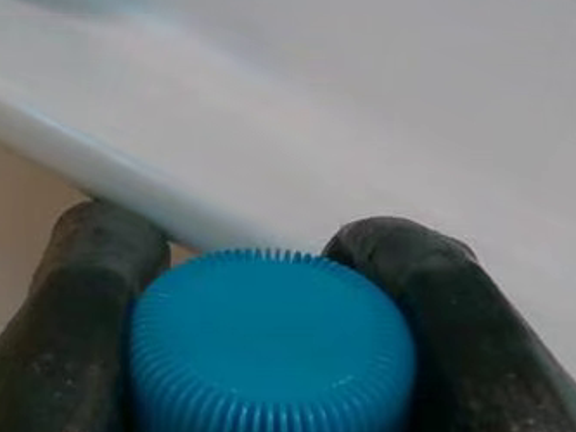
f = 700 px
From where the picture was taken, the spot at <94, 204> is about 0.08 m away.
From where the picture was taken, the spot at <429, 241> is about 0.09 m away.
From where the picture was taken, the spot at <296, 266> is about 0.08 m away.
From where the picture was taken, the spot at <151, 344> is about 0.07 m away.
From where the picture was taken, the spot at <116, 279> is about 0.07 m away.
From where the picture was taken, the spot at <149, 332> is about 0.07 m away.
